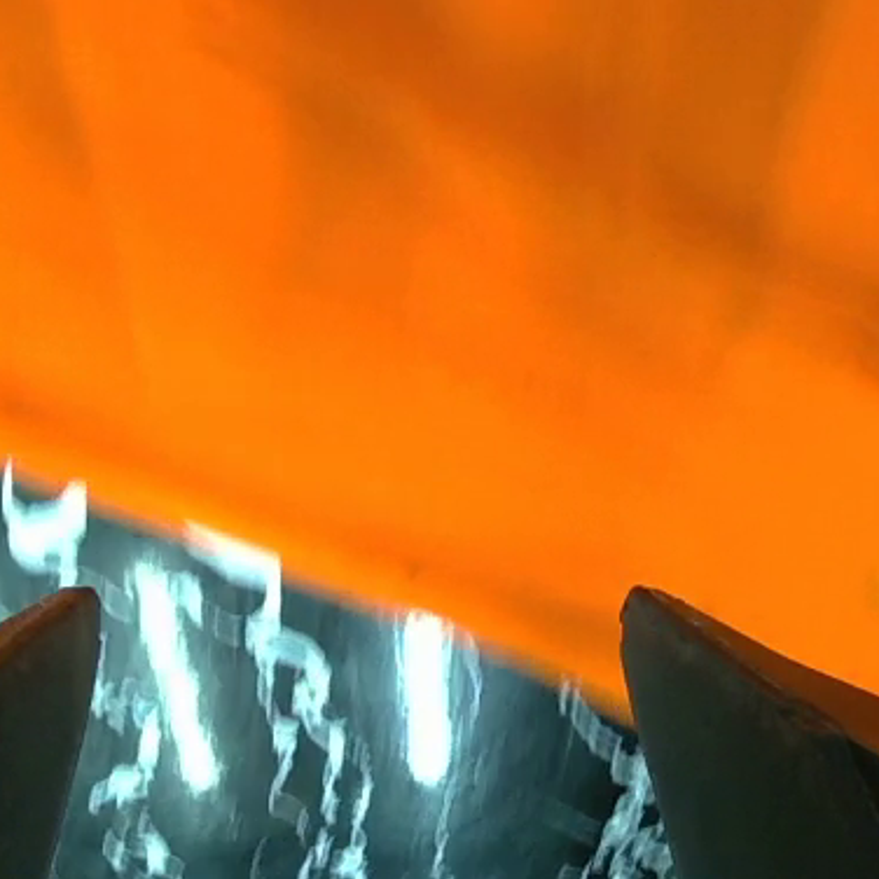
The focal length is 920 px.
(1) Along the approach axis only, how far from the fingertips to the orange cloth at (x=501, y=270)?
Solution: 6.4 cm.
(2) how far is the orange cloth at (x=501, y=270) off the gripper centerline, left or right?
Solution: Right 2.8 cm.
